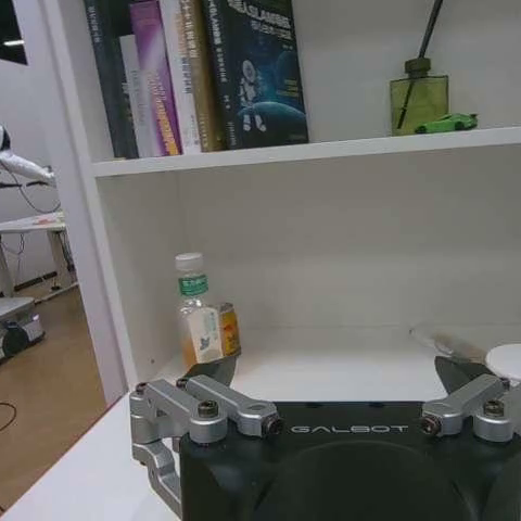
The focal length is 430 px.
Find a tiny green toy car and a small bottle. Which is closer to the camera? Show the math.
Tiny green toy car: at (450, 122), depth ≈ 53.9 cm
Small bottle: at (200, 319), depth ≈ 60.6 cm
Compare the depths: 53.9 < 60.6
Closer to the camera: tiny green toy car
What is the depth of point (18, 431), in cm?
183.4
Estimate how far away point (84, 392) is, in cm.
211.5
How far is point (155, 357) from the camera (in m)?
0.685
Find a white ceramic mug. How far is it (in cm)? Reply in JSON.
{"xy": [519, 363], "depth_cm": 45.1}
